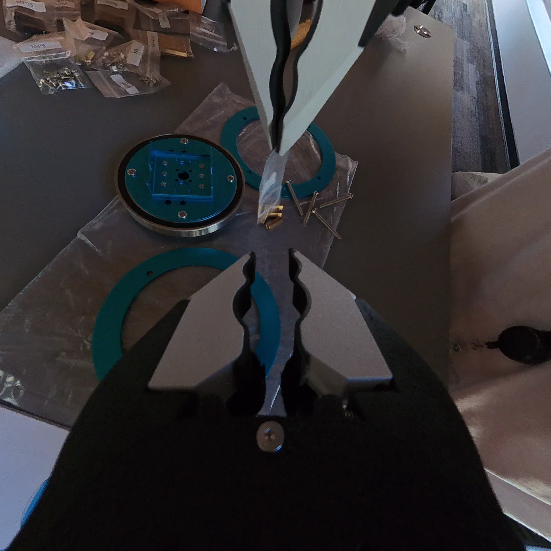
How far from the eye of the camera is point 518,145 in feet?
5.642

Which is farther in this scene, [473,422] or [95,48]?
[95,48]

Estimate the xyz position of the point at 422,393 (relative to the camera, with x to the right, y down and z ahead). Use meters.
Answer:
(0.039, 0.031, 0.062)

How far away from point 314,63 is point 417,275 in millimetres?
191

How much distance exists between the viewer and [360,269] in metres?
0.209

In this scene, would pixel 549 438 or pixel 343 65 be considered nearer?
pixel 343 65

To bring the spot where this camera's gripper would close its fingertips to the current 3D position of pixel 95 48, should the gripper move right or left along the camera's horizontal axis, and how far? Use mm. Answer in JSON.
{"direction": "left", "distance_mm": 171}

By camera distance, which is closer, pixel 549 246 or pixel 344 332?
pixel 344 332

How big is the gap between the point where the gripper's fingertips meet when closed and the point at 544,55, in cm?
317.9

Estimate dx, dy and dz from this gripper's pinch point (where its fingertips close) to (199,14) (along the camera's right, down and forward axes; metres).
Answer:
(-0.093, -0.306, 0.131)

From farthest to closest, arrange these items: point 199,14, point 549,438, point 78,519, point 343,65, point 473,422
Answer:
1. point 199,14
2. point 473,422
3. point 549,438
4. point 343,65
5. point 78,519

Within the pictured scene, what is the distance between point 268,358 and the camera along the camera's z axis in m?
0.162

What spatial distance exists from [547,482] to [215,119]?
40.4cm

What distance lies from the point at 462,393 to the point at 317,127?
0.301 meters

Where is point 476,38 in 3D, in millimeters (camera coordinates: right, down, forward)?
(2165, -2551, 2487)

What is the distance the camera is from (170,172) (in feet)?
0.583

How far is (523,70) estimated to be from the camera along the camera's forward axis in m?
1.940

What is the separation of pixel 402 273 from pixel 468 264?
0.076m

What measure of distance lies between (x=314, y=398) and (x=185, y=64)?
1.161ft

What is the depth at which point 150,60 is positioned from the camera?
0.227 m

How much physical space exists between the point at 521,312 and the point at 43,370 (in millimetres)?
336

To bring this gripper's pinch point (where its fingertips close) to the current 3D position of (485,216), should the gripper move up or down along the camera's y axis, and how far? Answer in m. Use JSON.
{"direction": "up", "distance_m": 0.045}

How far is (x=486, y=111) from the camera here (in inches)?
76.41

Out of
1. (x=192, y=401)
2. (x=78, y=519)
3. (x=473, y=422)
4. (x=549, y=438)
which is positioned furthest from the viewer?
(x=473, y=422)

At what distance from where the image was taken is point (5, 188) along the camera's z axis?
0.547ft

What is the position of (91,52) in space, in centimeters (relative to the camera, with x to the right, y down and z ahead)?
(-17.3, -21.0, 21.8)

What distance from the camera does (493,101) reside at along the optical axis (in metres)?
2.031
